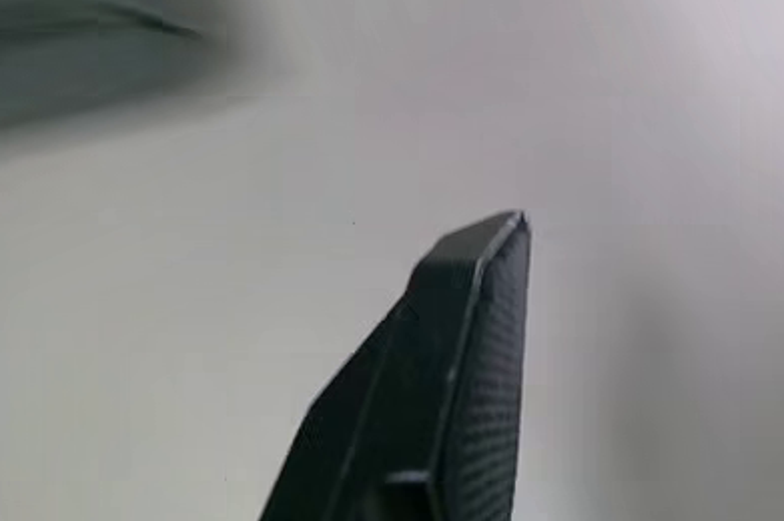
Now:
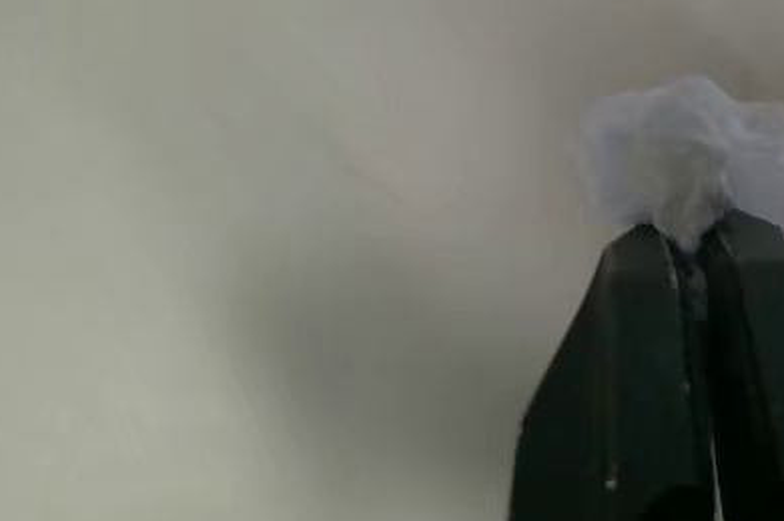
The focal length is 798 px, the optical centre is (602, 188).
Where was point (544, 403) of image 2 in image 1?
on the gripper
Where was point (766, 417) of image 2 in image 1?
on the gripper
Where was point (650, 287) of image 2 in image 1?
on the gripper
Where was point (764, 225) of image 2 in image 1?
on the gripper
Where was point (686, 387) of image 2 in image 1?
on the gripper
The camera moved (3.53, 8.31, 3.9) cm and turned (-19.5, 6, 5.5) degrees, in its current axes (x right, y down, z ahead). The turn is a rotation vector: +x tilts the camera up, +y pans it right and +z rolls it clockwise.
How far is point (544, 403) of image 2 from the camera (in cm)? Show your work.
Match in image 1: it moves with the camera, so can't triangulate
Estimated depth ≈ 6.4 cm
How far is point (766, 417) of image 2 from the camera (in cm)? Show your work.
Match in image 1: it moves with the camera, so can't triangulate
Estimated depth ≈ 6.2 cm
